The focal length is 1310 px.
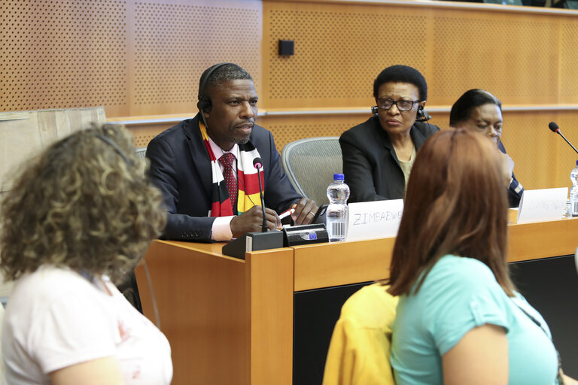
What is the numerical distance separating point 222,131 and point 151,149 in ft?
0.90

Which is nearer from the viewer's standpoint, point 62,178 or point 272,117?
point 62,178

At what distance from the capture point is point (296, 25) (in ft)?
28.4

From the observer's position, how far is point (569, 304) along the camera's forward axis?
14.8ft

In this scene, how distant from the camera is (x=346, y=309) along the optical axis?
237 cm

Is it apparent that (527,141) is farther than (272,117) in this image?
Yes

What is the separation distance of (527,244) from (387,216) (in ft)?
2.05

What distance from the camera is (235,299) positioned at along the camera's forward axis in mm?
3564

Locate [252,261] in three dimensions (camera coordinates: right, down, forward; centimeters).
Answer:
(-10, 18, 344)

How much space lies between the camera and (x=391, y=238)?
4.00 m

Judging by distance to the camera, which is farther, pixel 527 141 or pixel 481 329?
pixel 527 141

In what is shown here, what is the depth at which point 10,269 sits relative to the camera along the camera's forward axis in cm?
203

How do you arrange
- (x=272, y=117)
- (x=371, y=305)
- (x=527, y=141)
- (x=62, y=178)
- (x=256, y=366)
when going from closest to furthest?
1. (x=62, y=178)
2. (x=371, y=305)
3. (x=256, y=366)
4. (x=272, y=117)
5. (x=527, y=141)

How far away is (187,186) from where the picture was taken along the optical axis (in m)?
4.72

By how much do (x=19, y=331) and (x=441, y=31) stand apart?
317 inches

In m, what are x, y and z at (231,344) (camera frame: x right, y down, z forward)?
(-0.16, 0.42, 3.61)

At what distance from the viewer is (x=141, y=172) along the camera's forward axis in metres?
2.10

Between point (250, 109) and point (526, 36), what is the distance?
5834 mm

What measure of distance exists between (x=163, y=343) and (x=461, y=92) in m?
7.89

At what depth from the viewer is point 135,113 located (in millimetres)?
7520

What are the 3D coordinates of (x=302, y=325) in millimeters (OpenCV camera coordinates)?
(37, 373, 3680)

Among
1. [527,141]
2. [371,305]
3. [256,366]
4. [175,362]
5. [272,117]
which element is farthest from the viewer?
[527,141]

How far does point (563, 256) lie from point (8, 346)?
9.69ft
